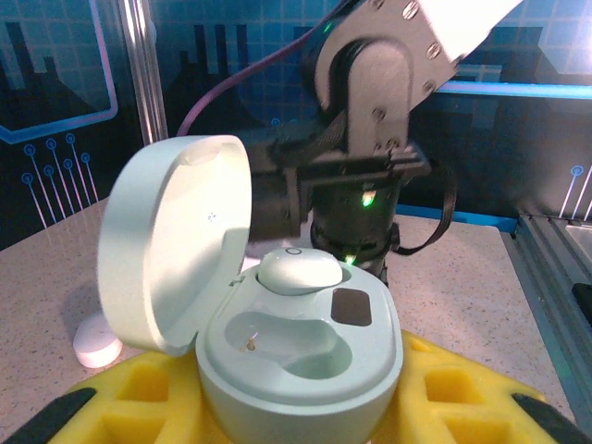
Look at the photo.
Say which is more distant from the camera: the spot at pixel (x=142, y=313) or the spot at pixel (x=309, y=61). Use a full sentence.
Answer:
As for the spot at pixel (x=142, y=313) and the spot at pixel (x=309, y=61), the farther away is the spot at pixel (x=309, y=61).
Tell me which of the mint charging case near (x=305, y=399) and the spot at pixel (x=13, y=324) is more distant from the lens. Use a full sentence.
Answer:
Given the mint charging case near (x=305, y=399) and the spot at pixel (x=13, y=324), the farther one from the lens is the spot at pixel (x=13, y=324).
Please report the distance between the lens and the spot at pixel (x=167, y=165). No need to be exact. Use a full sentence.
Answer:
The range from the camera to the spot at pixel (x=167, y=165) is 7 cm.
